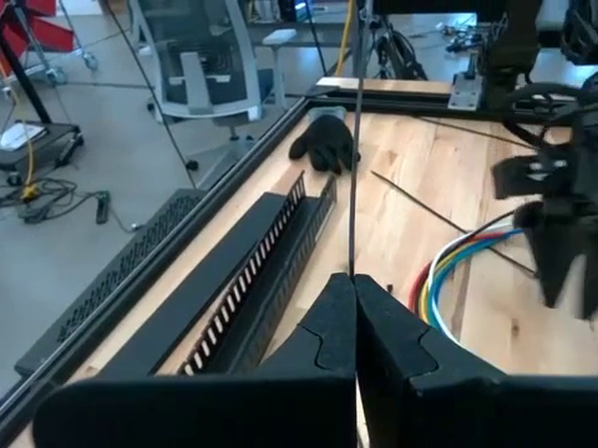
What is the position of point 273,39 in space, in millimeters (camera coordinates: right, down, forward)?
(-114, -834, 1826)

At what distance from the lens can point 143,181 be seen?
2376mm

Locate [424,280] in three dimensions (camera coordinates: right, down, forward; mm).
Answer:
(144, 65, 455)

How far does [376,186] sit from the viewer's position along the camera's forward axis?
0.615 metres

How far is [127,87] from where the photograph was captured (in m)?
3.653

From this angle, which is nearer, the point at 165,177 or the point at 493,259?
the point at 493,259

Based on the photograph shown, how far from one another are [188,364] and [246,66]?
1.606 metres

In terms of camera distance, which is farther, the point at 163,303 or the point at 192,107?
the point at 192,107

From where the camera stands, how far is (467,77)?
2.640ft

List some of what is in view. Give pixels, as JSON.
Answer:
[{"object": "thin black strip", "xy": [351, 162]}]

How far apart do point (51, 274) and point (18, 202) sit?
0.782 metres

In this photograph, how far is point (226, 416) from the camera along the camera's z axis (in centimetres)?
3.5

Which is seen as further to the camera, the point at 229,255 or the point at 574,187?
the point at 229,255

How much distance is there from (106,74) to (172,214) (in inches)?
132.32

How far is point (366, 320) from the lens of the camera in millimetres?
82

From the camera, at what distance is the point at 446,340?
68 mm

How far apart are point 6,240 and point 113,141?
3.367 feet

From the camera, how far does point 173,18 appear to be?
169.2 centimetres
